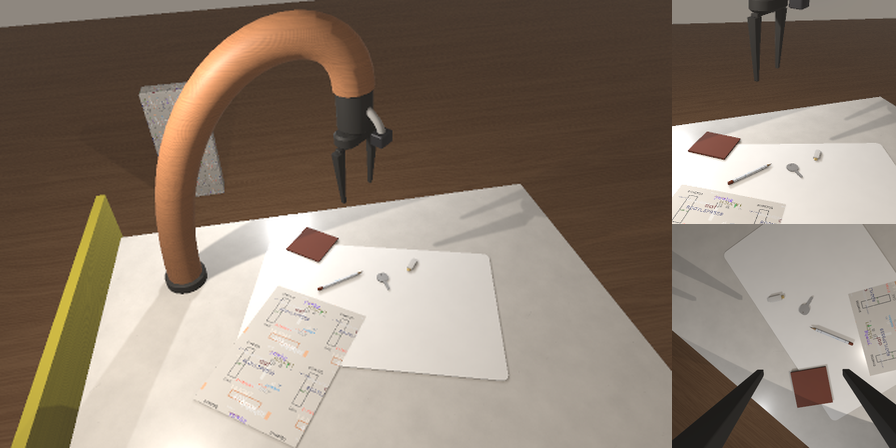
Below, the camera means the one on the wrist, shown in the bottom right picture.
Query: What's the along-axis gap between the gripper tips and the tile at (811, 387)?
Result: The fingertips would draw even with the tile at (811, 387) after a forward move of 19.5 cm.
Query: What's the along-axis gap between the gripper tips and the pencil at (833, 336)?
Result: The fingertips would draw even with the pencil at (833, 336) after a forward move of 19.2 cm.
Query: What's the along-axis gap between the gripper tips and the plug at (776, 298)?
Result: The fingertips would draw even with the plug at (776, 298) after a forward move of 19.8 cm.
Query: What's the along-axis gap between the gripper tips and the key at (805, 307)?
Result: The fingertips would draw even with the key at (805, 307) after a forward move of 19.8 cm.
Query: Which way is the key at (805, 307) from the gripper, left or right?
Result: With the gripper as reference, the key at (805, 307) sits to the right.
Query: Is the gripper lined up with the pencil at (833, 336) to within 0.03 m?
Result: Nope.
